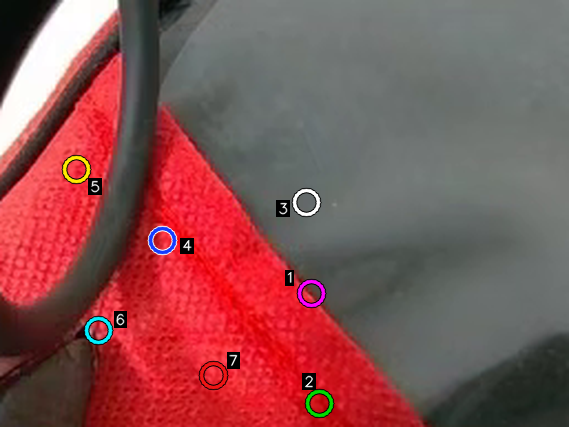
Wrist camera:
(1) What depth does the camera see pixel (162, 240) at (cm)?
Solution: Roughly 11 centimetres
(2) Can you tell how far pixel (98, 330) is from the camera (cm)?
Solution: Roughly 11 centimetres
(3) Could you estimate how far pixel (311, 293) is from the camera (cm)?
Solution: Roughly 11 centimetres
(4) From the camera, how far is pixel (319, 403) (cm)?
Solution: Roughly 10 centimetres
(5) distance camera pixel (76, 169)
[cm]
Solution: Roughly 11 centimetres
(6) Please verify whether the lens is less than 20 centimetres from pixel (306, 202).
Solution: Yes
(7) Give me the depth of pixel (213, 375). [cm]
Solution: Roughly 10 centimetres
